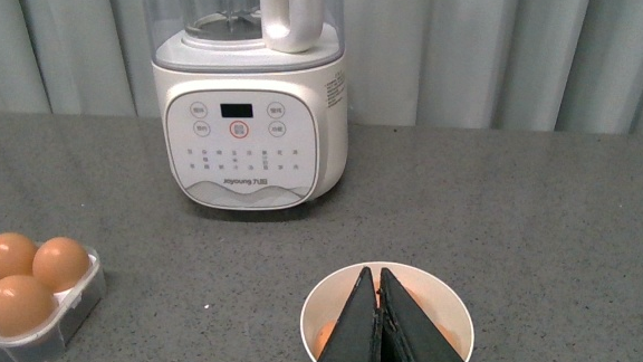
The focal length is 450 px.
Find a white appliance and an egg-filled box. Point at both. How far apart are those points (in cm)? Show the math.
White appliance: pixel (239, 88), depth ≈ 39.9 cm
Egg-filled box: pixel (32, 349), depth ≈ 32.2 cm
Offset across the image ≈ 24.7 cm
Depth offset = 39.9 - 32.2 = 7.7 cm
Straight-line distance = √(offset across the image² + depth offset²) = √(24.7² + 7.7²) = 25.9 cm
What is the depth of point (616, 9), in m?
0.622
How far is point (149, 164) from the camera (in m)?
0.604
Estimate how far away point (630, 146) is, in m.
0.630
